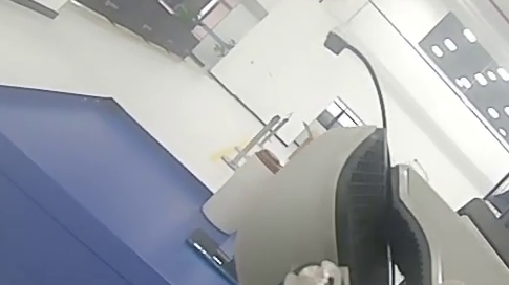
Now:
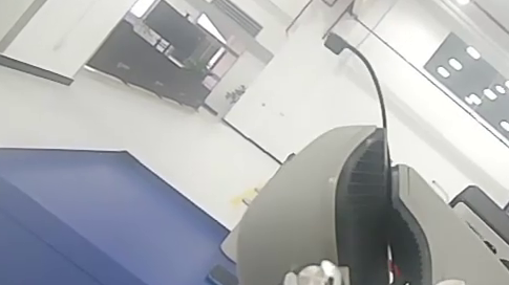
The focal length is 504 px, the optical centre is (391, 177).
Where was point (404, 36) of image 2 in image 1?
[402, 9]
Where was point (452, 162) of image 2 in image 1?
[437, 145]
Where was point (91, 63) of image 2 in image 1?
out of view
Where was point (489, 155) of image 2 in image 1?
[474, 141]
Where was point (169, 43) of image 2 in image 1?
out of view
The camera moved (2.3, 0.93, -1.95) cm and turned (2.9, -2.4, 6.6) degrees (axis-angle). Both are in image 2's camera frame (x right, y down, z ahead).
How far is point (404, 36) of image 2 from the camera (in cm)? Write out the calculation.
Same point in image 1: (402, 9)
Lens distortion: small
With the camera's turn undone = (402, 9) rotated by (-2.9, 2.4, -6.6) degrees = (405, 35)
Parallax in x = 405 - 404 = 1 px, too small to triangulate
Depth ≈ 773.4 cm
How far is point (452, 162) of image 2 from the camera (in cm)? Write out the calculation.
Same point in image 1: (437, 145)
Lens distortion: small
With the camera's turn undone = (437, 145) rotated by (-2.9, 2.4, -6.6) degrees = (456, 164)
Parallax in x = 456 - 452 = 4 px, too small to triangulate
Depth ≈ 757.8 cm
